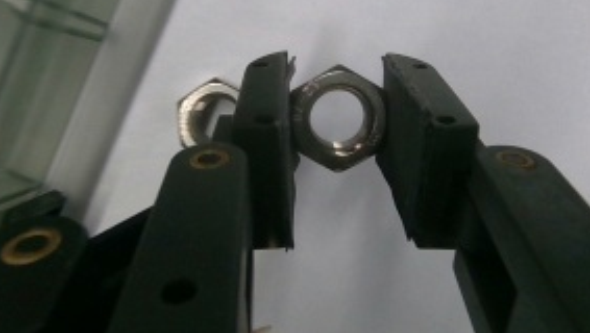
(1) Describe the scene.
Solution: A dark two-finger gripper reaches over a plain pale surface, with a shiny metal hex nut between its jaws. A second similar nut lies to the left, partly hidden behind the left jaw. Something that looks like clear glass or plastic is at the left edge.
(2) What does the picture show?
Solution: A black gripper has its jaws on either side of a metal hex nut, with another nut nearby on a pale surface.
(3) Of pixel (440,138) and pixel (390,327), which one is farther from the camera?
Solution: Pixel (390,327) is the farther one.
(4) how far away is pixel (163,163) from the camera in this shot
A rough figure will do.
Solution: Pixel (163,163) sits about 13 cm away.
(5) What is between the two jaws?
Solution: A silver hex nut.
